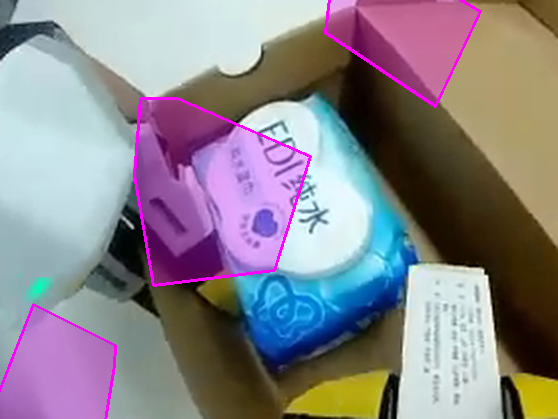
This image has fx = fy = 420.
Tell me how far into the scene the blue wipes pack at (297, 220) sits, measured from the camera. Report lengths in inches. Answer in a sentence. By my estimate, the blue wipes pack at (297, 220) is 8.2 inches from the camera.
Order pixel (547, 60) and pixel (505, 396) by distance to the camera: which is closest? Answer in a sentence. For pixel (547, 60) versus pixel (505, 396), closer to the camera is pixel (505, 396).
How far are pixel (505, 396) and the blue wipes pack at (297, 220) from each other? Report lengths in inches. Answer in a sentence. The distance separating pixel (505, 396) and the blue wipes pack at (297, 220) is roughly 5.4 inches.
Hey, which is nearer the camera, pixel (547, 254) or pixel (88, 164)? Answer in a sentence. Between pixel (547, 254) and pixel (88, 164), the lens is nearest to pixel (88, 164).
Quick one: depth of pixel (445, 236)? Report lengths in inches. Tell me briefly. The z-distance from the camera to pixel (445, 236) is 9.1 inches.
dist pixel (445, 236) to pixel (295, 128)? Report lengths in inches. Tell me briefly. The distance separating pixel (445, 236) and pixel (295, 128) is roughly 4.2 inches.
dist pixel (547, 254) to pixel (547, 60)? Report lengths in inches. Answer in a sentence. The direct distance between pixel (547, 254) and pixel (547, 60) works out to 5.9 inches.
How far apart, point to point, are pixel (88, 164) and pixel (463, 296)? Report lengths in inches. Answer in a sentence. Taking depth into account, pixel (88, 164) and pixel (463, 296) are 4.7 inches apart.
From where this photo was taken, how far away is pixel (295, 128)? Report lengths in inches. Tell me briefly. The camera depth at pixel (295, 128) is 9.3 inches.
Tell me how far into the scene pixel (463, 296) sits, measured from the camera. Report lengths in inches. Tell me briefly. Pixel (463, 296) lies at roughly 4.4 inches from the camera.
